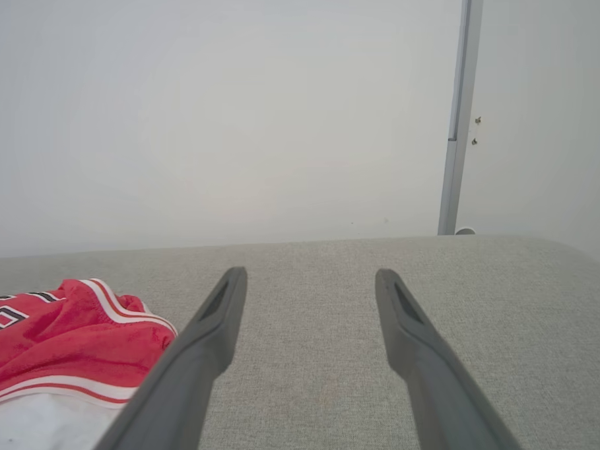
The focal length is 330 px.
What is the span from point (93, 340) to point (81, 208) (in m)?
0.479

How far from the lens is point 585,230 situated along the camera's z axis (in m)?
0.685

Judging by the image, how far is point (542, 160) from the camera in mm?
621

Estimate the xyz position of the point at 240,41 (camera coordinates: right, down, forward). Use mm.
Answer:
(-91, -281, 495)

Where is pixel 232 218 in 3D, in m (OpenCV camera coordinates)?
(-0.129, -0.011, 0.628)

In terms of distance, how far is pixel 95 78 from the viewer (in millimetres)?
522

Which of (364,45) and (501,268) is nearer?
(501,268)

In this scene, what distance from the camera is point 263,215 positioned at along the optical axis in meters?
0.623

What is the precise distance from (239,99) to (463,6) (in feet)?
1.230

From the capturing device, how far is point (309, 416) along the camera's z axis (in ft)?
0.753

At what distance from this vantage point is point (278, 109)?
1.770 feet

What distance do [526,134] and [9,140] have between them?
945mm

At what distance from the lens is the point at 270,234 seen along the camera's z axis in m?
0.639

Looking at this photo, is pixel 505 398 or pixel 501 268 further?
pixel 501 268

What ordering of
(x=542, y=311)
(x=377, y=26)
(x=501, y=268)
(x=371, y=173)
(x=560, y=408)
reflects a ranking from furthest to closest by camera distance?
1. (x=371, y=173)
2. (x=377, y=26)
3. (x=501, y=268)
4. (x=542, y=311)
5. (x=560, y=408)

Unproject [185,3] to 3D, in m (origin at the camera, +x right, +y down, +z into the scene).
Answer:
(-0.169, -0.326, 0.473)

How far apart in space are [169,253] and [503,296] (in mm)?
420

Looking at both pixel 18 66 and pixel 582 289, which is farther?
pixel 18 66

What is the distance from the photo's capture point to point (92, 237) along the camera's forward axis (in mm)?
653

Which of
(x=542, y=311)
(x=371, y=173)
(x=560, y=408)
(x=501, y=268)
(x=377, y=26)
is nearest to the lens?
(x=560, y=408)

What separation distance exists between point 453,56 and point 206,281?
19.36 inches

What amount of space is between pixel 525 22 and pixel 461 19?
0.121m

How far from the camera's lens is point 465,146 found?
0.599m
